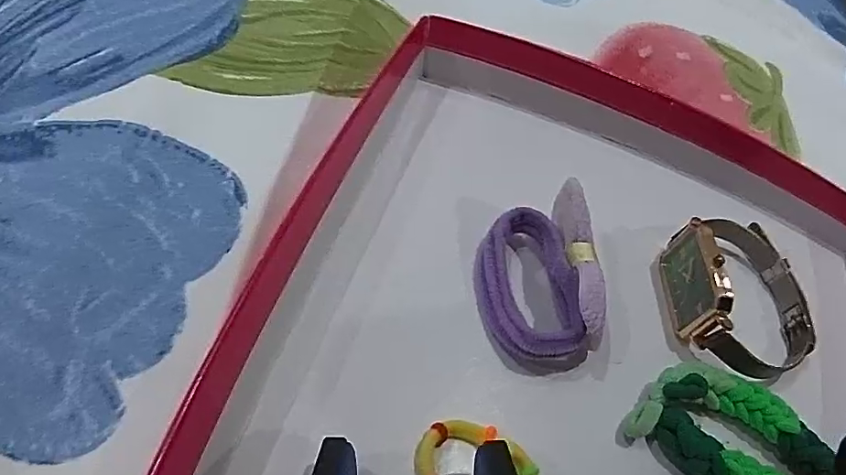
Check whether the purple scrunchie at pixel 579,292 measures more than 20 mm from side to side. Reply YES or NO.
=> YES.
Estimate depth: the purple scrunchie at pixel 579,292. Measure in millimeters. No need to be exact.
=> Approximately 147 mm.
